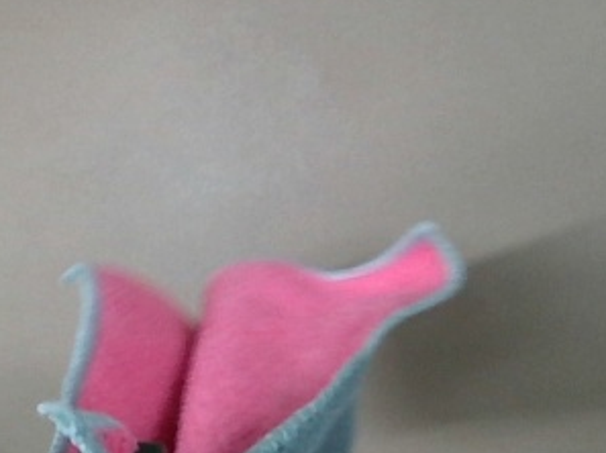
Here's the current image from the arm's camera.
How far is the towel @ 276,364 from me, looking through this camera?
198 millimeters
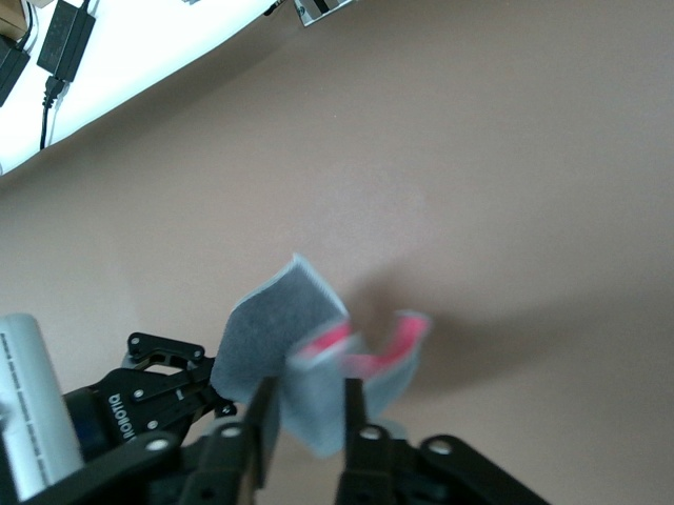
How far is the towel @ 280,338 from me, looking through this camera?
224 millimeters
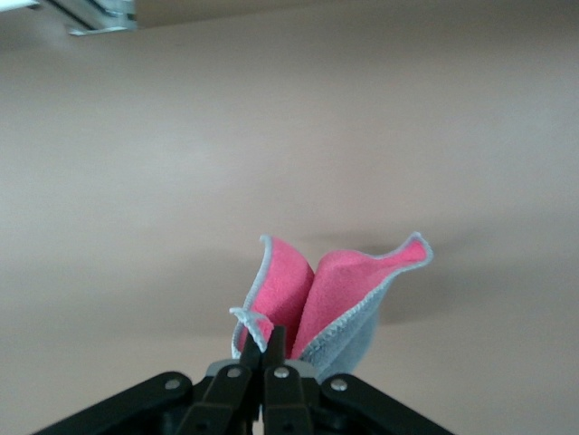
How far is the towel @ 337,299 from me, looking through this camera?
191 millimeters
